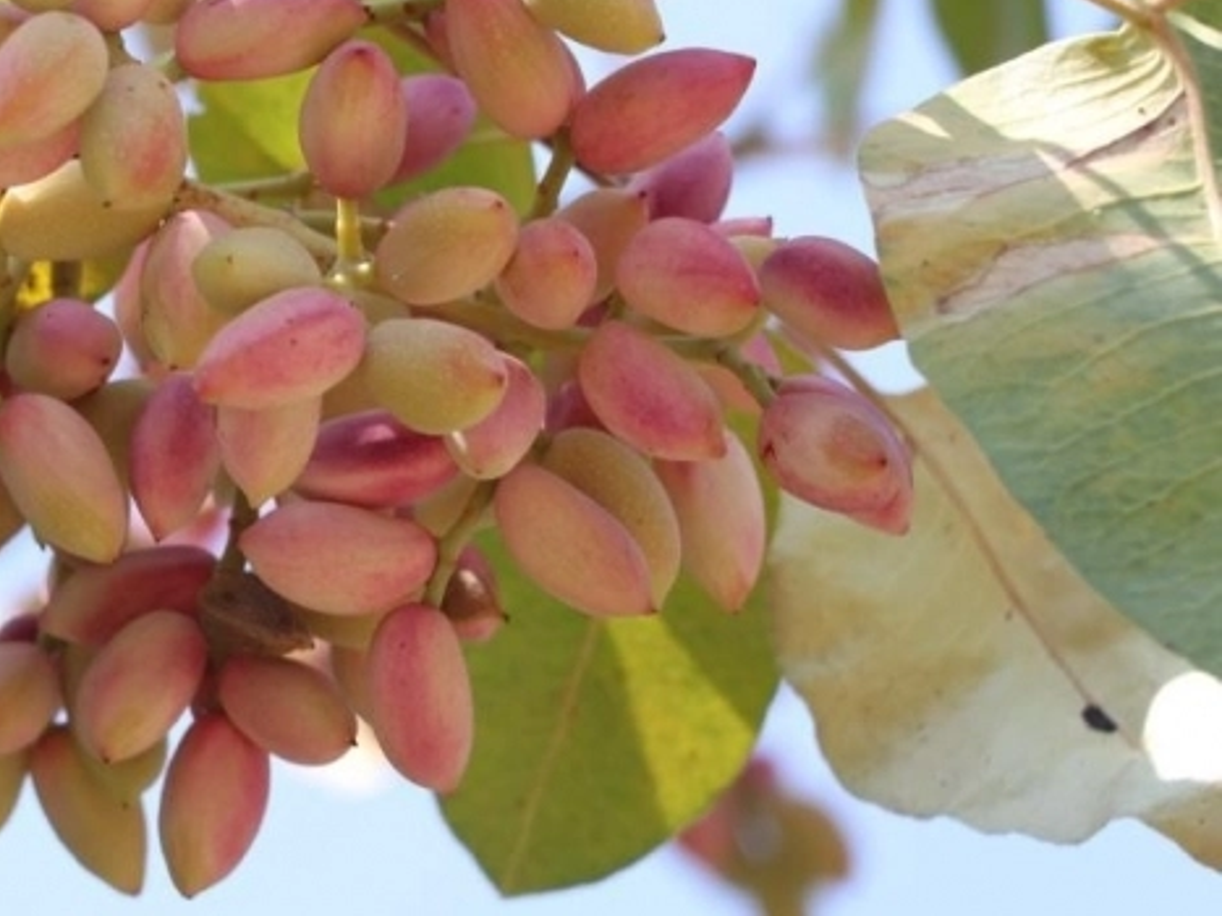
Question: Please determine how far apart the green leaf located at (603, 731) and the unripe pistachio located at (506, 51) are. (in centimeters) Round it. Digits only.
Answer: 13

Question: Please determine how far apart the spot at pixel (1160, 98) and the spot at pixel (158, 451) are. (in centimeters) Round it. Digits only.
Answer: 11

Question: Please determine how far apart the spot at pixel (1100, 367) and the spot at pixel (56, 726) are. (in centimeters) Round it. Digits only.
Answer: 12

Question: Say whether the spot at pixel (1160, 98) is located less than 30cm from the camera that shot this.
Answer: Nope.

Question: Which one is more in the foreground, the unripe pistachio located at (506, 51) or the green leaf located at (603, 731)?
Answer: unripe pistachio

Question: Guess how far the spot at pixel (56, 726) is from the lens. (in centimeters) Round it. Digits only.
Answer: 47

Question: What is the distance between the camera and the spot at pixel (158, 451)? (in centimeters) Round it. Digits only.
Answer: 44

